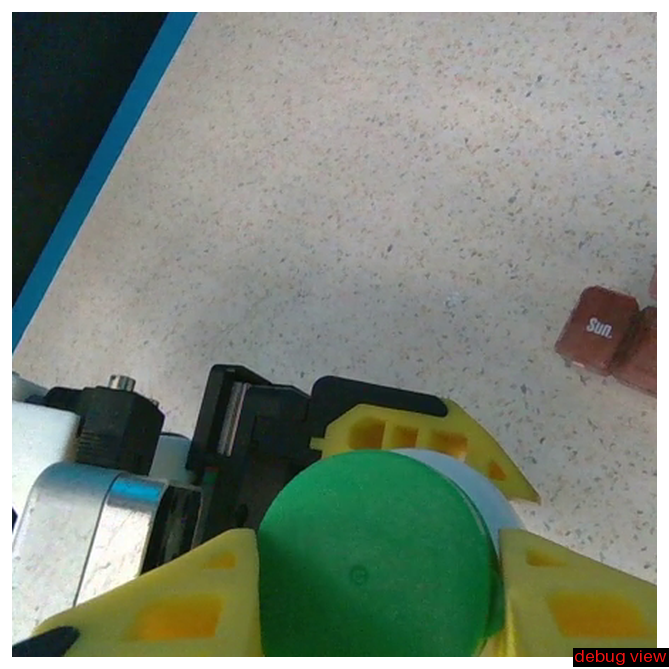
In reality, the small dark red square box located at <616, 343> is 2.9 cm wide.
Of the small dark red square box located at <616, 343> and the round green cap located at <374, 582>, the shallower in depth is the round green cap.
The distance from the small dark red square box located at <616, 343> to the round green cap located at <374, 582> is 22.4 cm.
